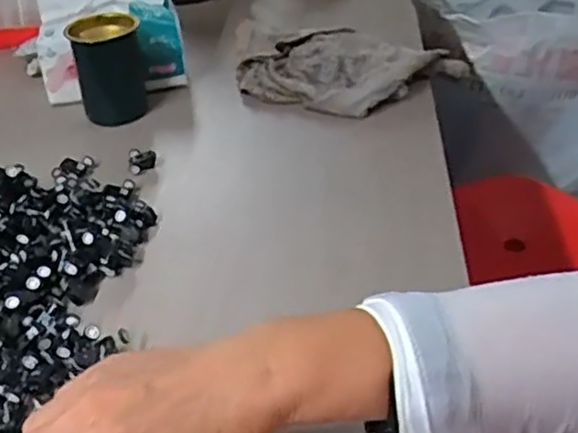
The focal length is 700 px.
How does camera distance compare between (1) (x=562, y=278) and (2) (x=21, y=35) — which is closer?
(1) (x=562, y=278)

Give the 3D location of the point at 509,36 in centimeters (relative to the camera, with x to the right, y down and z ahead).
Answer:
(32.2, -26.8, 108.2)

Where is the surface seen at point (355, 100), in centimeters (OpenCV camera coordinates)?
(6.5, -11.9, 72.0)

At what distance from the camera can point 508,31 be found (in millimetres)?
1080

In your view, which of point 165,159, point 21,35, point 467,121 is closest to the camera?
point 165,159

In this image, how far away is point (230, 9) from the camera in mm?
1014

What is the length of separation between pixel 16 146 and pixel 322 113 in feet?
1.079

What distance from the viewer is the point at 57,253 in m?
0.522

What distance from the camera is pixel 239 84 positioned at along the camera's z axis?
776 millimetres

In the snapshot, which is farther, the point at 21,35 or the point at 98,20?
the point at 21,35

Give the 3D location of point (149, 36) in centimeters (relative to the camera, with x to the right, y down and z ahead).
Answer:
(-15.3, -19.8, 74.7)

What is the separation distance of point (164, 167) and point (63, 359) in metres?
0.261

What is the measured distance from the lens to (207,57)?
0.888m

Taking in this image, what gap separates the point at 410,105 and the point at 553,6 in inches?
28.23

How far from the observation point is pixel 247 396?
0.328m

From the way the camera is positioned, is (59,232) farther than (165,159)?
No

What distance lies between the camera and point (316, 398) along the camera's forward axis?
33.2 centimetres

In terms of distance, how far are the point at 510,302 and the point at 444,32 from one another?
90.3 centimetres

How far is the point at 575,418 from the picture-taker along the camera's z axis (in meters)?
0.365

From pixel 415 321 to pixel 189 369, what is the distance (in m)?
0.113

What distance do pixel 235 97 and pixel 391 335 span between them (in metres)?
0.473

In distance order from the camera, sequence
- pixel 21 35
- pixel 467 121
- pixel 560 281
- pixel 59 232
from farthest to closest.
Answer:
pixel 467 121, pixel 21 35, pixel 59 232, pixel 560 281

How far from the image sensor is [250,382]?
33.2 centimetres
